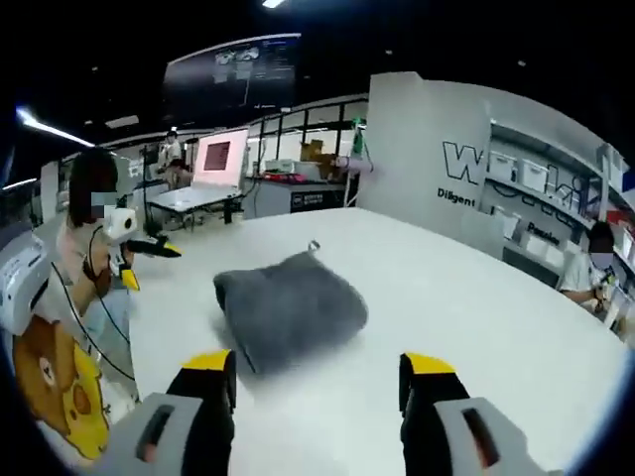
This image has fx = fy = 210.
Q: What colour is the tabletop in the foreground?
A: White
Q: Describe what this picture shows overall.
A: A folded piece of dark grey cloth lies on a white table, with dark gripper fingers tipped in yellow at the bottom of the view. A person on the left holds a white device with a similar gripper, and a laptop stands open further back. Behind are a wall with large lettering, shelves holding white bins, and more people in the background.
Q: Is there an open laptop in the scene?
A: Yes, an open laptop is visible in the background.
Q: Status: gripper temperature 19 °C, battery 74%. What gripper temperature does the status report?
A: 19 °C
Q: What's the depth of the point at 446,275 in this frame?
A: 54 cm
